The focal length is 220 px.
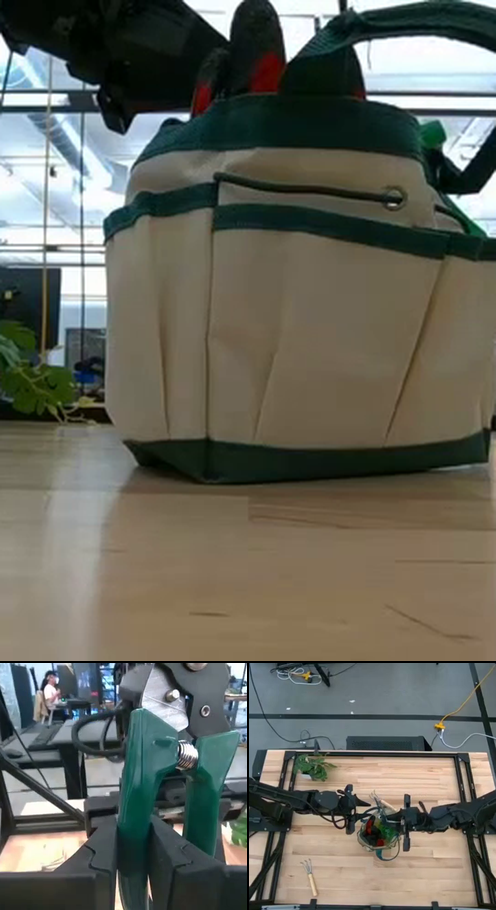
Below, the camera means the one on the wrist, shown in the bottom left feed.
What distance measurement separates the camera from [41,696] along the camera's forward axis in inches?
142.32

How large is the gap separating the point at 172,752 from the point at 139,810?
2.6cm

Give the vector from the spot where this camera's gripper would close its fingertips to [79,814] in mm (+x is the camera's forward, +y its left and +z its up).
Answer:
(496, 125, -57)

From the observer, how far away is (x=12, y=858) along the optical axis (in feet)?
1.701

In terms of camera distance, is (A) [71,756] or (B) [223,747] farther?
(A) [71,756]

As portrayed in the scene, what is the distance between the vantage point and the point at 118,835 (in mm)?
92

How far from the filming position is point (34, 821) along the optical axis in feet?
2.071

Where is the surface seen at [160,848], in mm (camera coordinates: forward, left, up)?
(75, -12, -21)

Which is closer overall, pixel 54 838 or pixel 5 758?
pixel 5 758

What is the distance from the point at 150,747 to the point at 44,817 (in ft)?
2.015

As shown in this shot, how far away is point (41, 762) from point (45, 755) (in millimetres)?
58

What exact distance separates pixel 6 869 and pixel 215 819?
1.716 ft

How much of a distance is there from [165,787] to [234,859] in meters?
0.404

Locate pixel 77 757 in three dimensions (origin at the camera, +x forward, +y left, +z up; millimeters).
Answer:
(1046, 218, 138)

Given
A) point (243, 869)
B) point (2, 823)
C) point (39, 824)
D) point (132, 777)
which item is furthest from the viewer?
point (39, 824)

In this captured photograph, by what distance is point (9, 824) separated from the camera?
58.2 centimetres

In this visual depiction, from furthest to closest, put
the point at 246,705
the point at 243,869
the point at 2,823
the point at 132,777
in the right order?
1. the point at 246,705
2. the point at 2,823
3. the point at 132,777
4. the point at 243,869

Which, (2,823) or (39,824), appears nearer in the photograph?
(2,823)

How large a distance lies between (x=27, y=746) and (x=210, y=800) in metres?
1.135

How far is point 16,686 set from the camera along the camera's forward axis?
4.560m

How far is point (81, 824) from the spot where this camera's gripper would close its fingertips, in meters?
0.528

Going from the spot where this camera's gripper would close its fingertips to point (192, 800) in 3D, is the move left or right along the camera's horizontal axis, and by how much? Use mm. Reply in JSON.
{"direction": "right", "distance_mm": 29}

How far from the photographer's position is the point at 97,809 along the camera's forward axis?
20.4cm

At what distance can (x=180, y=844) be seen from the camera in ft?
0.252

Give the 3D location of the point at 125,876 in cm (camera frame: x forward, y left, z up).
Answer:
(9.4, -0.1, -3.8)

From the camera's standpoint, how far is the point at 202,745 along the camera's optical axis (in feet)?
0.305

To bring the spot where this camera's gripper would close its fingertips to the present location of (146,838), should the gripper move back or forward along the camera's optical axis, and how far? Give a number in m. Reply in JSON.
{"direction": "back", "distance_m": 0.020}
